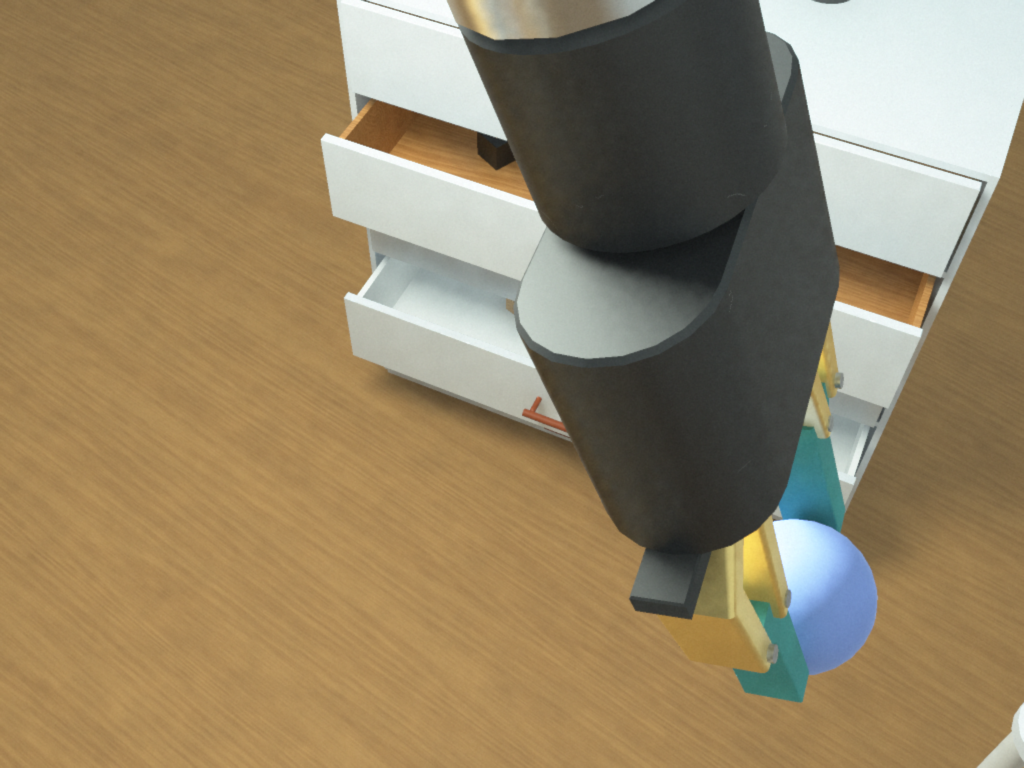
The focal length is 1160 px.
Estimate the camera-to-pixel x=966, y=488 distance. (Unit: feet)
Roughly 5.8 ft.
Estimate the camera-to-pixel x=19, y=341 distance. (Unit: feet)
Roughly 6.3 ft.
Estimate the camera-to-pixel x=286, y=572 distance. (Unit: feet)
Roughly 5.4 ft.
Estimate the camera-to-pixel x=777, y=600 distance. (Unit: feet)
Roughly 0.9 ft.
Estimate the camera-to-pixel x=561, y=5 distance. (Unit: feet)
Roughly 0.6 ft.
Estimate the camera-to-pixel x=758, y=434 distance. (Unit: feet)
Roughly 0.7 ft.
